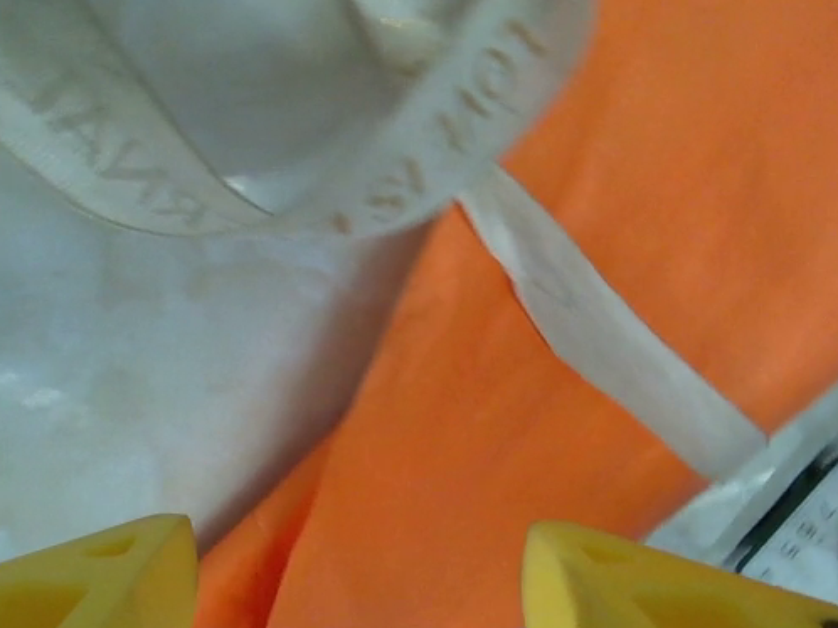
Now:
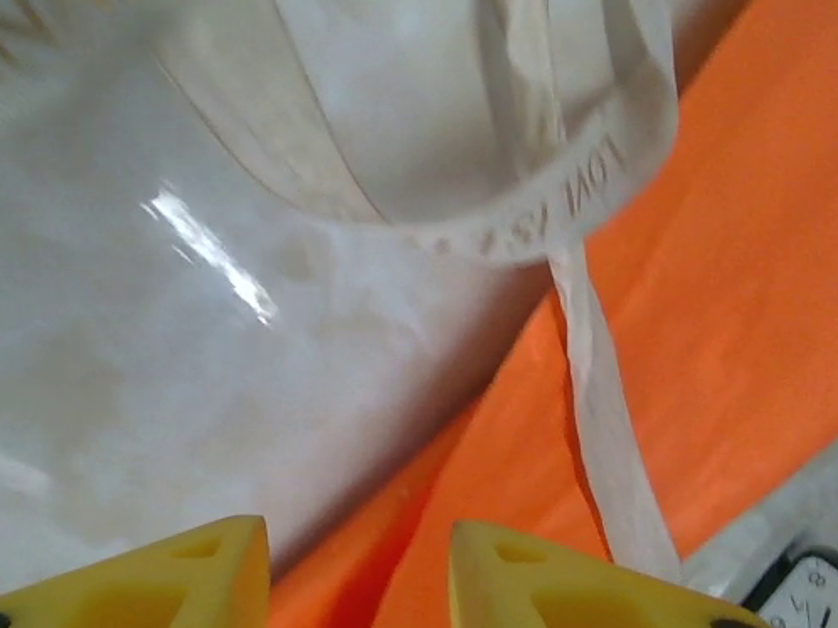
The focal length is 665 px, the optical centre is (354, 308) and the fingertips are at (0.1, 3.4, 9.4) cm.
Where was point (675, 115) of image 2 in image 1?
out of view
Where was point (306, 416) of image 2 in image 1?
[204, 380]
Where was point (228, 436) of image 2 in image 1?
[105, 413]
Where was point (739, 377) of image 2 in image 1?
[738, 274]
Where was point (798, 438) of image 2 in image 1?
[827, 335]
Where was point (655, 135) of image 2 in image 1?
[577, 2]
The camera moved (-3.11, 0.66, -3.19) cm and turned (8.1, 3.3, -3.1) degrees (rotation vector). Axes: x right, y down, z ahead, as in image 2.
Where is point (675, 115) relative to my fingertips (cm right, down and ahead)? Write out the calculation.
In image 1: out of view, so can't triangulate
Depth by eye: about 16.4 cm
Right of the camera = (x - centre x) * depth / focal length = (675 - 354) * 16.4 / 665 = 7.9 cm
Down from the camera = (y - centre y) * depth / focal length = (115 - 308) * 16.4 / 665 = -4.8 cm
Offset = (right, down, depth) - fingertips = (7.9, -4.8, 16.4) - (0.1, 3.4, 9.4) = (7.8, -8.2, 7.0) cm
Would the fingertips close on that exact spot? no
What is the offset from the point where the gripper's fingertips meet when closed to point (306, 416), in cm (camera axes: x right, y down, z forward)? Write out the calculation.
In image 1: (204, 380)
Lens distortion: small
With the camera's turn undone = (204, 380) rotated by (-8.1, -3.3, 3.1) degrees = (152, 469)
Shift in x = 152 - 306 = -154 px
Pixels from centre = 152 - 354 = -202 px
Depth = (focal length * move right - pixels from centre * move ahead) / shift = (665 * (-3.11) - (-202) * (-3.19)) / (-154) = (-2068.15 - 644.38) / (-154) = -2712.53 / (-154) = 17.6 cm
Right of the camera = (x - centre x) * depth / focal length = (306 - 354) * 17.6 / 665 = -1.3 cm
Down from the camera = (y - centre y) * depth / focal length = (416 - 308) * 17.6 / 665 = 2.9 cm
Offset = (right, down, depth) - fingertips = (-1.3, 2.9, 17.6) - (0.1, 3.4, 9.4) = (-1.4, -0.5, 8.2) cm
Would the fingertips close on that exact spot? no
